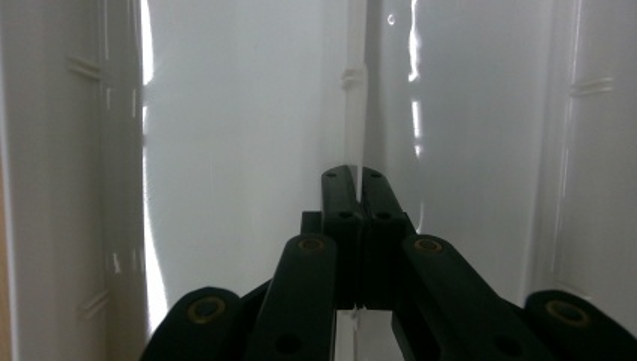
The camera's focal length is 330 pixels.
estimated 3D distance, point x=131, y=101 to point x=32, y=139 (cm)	6
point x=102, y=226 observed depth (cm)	16
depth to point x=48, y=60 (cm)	11
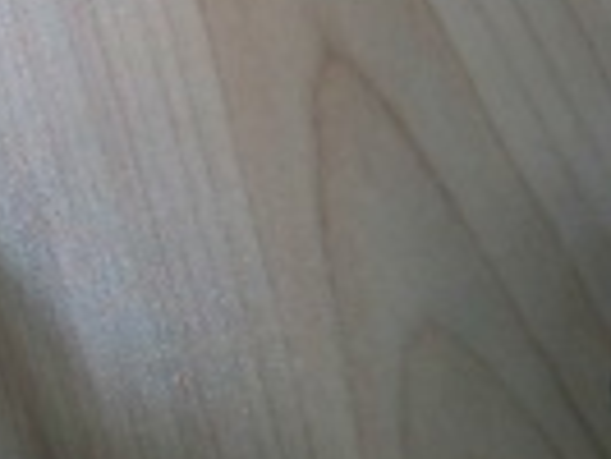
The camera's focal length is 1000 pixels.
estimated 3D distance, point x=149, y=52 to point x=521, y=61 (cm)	4
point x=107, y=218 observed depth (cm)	11
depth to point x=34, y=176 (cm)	11
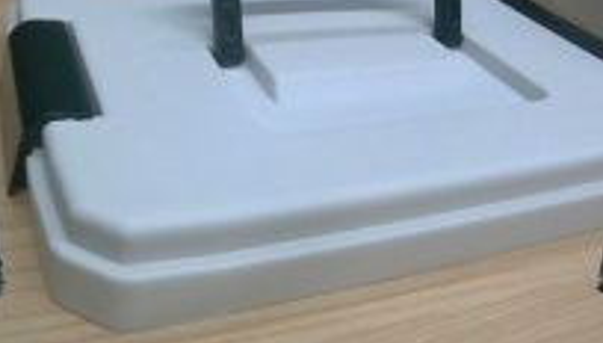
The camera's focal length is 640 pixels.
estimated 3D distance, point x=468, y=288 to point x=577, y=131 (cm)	7
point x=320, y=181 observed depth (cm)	17
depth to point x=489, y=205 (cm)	19
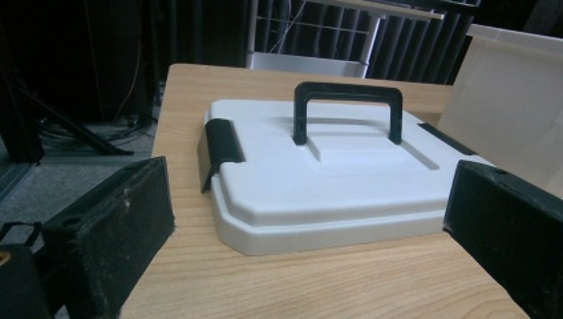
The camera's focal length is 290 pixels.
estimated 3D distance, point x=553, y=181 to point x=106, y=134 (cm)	169
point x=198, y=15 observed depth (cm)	155
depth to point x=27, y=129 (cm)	116
